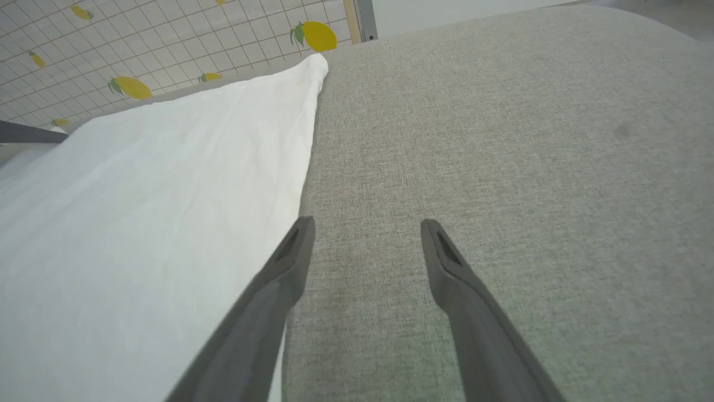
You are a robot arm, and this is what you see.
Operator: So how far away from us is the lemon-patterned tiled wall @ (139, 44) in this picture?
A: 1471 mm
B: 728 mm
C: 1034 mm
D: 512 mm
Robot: B
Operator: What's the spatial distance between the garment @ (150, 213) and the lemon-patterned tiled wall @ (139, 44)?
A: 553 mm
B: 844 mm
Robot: B
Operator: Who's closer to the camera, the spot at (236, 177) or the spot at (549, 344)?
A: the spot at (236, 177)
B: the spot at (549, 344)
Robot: B
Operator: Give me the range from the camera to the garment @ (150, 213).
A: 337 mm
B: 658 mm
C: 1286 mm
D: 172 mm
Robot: D
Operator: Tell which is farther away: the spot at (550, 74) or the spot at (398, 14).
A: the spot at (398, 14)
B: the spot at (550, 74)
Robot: A
